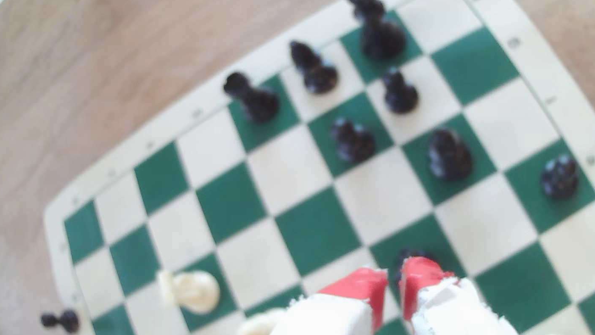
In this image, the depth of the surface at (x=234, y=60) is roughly 12 inches.
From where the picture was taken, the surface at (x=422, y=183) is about 10 inches away.
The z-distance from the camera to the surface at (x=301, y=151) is 11 inches.
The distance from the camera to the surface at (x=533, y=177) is 9 inches.
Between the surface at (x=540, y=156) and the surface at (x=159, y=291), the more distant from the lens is the surface at (x=159, y=291).
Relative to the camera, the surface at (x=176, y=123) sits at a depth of 12 inches.
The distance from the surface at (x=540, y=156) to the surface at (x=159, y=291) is 9 inches.
